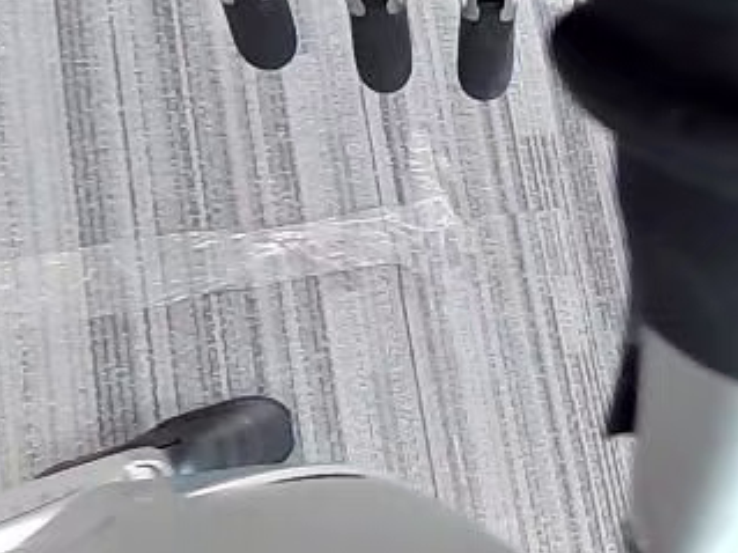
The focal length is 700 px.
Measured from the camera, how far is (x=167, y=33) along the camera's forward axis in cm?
58.9

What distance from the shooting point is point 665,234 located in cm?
5.6

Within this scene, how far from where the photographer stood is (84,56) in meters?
0.576

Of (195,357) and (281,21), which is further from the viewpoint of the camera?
(195,357)

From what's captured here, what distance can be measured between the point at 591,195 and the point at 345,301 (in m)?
0.260

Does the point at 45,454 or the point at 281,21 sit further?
the point at 45,454

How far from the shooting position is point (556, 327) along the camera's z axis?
0.634 meters

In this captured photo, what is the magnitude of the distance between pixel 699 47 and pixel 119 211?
0.570m

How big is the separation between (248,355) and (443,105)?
27.5cm

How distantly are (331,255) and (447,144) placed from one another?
14.7 centimetres

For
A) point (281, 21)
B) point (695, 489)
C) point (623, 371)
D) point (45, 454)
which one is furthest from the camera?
point (45, 454)

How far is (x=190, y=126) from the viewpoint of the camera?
58.7 centimetres

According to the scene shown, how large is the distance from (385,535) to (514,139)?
0.525 meters

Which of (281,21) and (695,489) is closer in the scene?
(695,489)

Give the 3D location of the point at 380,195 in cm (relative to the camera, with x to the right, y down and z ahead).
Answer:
(1.1, -7.1, 61.2)

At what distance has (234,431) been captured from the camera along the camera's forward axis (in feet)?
1.842

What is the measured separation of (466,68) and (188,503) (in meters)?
0.127

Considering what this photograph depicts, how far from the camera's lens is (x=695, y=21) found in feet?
0.144

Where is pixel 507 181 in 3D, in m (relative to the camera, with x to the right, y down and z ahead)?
(0.130, -0.089, 0.638)

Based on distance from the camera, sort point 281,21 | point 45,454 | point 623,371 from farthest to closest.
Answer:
1. point 45,454
2. point 281,21
3. point 623,371

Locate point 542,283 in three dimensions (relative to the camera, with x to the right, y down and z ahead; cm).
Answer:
(16.1, 0.6, 63.5)

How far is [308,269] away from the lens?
594 mm

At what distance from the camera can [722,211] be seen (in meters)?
0.050
